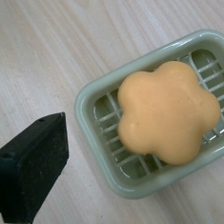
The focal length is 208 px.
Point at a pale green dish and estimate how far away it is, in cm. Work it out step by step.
Pixel: (94, 97)
Edges: (142, 56), (200, 168)
Apparent span = √((200 − 142)² + (168 − 56)²) = 126 px
Actual span ≈ 8.6 cm
Distance from the camera = focal length × actual span / apparent span = 208 × 8.6 / 126 = 14.2 cm
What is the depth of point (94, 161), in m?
0.167
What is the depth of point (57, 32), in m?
0.180
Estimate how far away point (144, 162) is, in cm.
15.1
